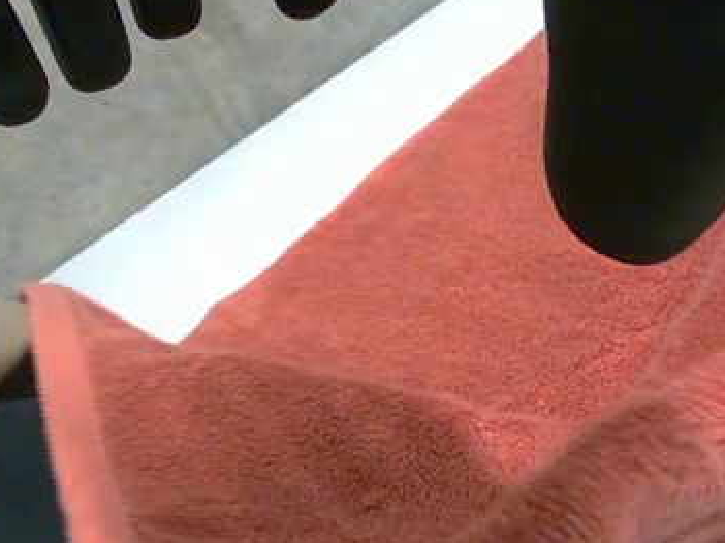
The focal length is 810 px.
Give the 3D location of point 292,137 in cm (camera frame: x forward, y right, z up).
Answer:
(60.9, -5.4, 10.2)

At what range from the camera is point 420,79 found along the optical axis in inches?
22.58

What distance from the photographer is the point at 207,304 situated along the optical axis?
0.431 meters

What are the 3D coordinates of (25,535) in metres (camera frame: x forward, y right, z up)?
(0.214, -0.090, -0.071)

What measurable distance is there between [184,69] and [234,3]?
70mm

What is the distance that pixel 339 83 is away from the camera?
670 millimetres

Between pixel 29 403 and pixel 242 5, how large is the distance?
49.3 cm

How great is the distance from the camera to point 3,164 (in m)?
0.593

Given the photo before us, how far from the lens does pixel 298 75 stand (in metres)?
0.694

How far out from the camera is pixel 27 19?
1.893 ft

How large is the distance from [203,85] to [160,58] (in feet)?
0.141

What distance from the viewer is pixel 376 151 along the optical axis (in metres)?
0.495

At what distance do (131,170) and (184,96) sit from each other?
76mm

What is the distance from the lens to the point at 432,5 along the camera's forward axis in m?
0.743

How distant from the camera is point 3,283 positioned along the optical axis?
0.614 meters

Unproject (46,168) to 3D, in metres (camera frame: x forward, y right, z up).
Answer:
(0.610, -0.248, 0.080)
